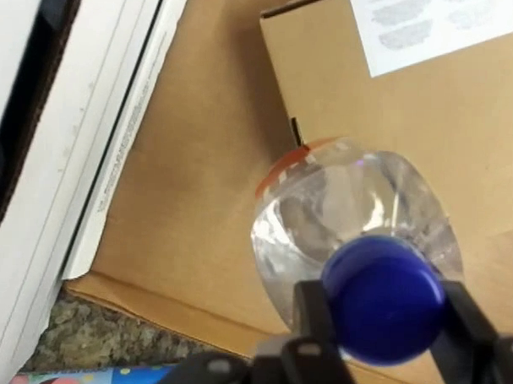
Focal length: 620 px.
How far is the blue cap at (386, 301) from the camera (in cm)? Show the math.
Physical size ≈ 3.2 cm
Edge pixels: (369, 236), (403, 361)
Size in the image = √((403 - 369)² + (361 - 236)²) = 130 px
Distance from the camera = focal length × physical size / size in the image = 620 × 3.2 / 130 = 15.3 cm
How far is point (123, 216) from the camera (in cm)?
39.0
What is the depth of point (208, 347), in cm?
40.3
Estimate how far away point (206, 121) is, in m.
0.385
